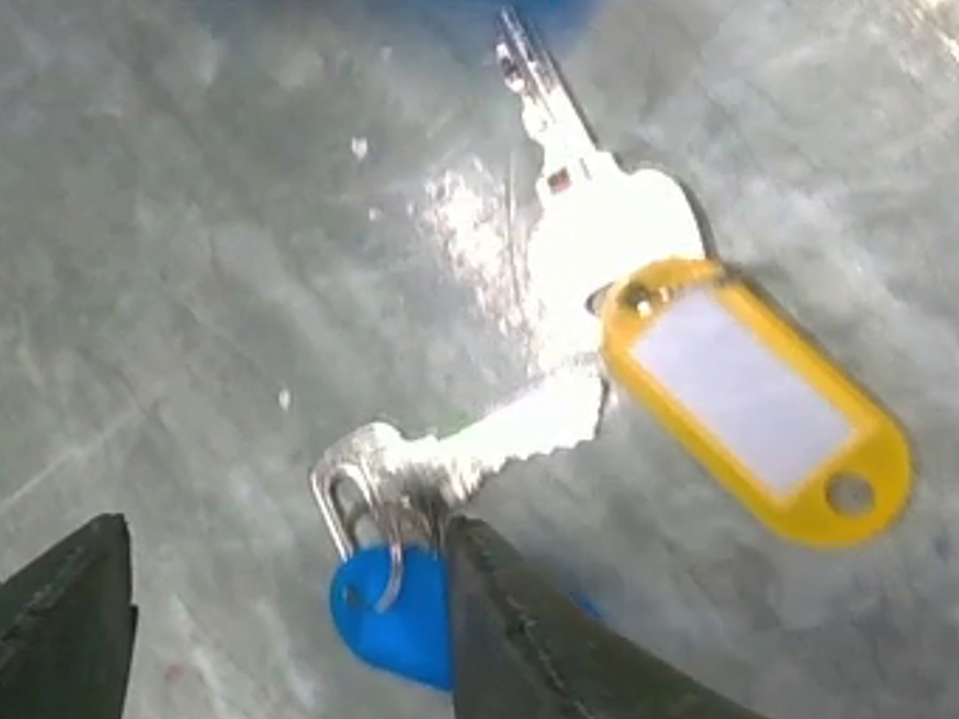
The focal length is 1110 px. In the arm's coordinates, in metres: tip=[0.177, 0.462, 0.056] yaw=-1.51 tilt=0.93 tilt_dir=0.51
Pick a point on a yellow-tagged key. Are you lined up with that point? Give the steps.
Yellow-tagged key: pixel (782, 427)
Spot straight below the gripper: (411, 506)
Gap right in the image ≈ 0.057 m
Gap up in the image ≈ 0.016 m
Image right, in the arm's axes = (cos(yaw), sin(yaw)) = (cos(-1.51), sin(-1.51)) = (0.061, -0.998)
Image up, in the arm's axes = (-sin(yaw), cos(yaw)) = (0.998, 0.061)
Move = gap right * image right + gap up * image up = 0.057 * (0.061, -0.998) + 0.016 * (0.998, 0.061) = (0.019, -0.056) m
Goal = tip + move = (0.177, 0.462) + (0.019, -0.056) = (0.196, 0.406) m
Distance to move = sqrt(0.019^2 + (-0.056)^2) = 0.059 m
Lined up (within 0.02 m)? 0.059 >= 0.02, so no
